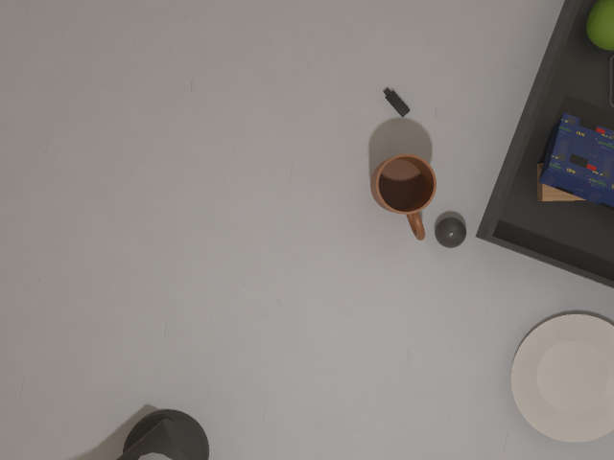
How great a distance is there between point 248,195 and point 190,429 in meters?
0.30

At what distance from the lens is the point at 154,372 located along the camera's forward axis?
134.7cm

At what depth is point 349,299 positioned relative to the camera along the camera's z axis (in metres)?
1.34

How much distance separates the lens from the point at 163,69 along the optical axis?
1333mm

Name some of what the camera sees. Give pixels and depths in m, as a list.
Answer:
- mug [405, 188]: 1.334 m
- plug [396, 102]: 1.326 m

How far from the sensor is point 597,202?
1.26 metres

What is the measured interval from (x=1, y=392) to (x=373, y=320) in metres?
0.49

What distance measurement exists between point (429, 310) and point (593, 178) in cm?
26.6

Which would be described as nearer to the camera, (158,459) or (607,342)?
(158,459)

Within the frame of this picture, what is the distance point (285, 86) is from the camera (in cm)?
133.3

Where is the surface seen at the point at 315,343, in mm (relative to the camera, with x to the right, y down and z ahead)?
(10, 146, 1345)

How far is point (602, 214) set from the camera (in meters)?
1.34

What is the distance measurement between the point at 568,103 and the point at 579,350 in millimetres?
316

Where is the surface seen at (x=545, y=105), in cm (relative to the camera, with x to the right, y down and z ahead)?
(30.3, -15.8, 133.1)

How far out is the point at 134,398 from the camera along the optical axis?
4.422 ft

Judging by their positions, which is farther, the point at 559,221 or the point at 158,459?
the point at 559,221

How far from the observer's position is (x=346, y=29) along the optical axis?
1.33 meters
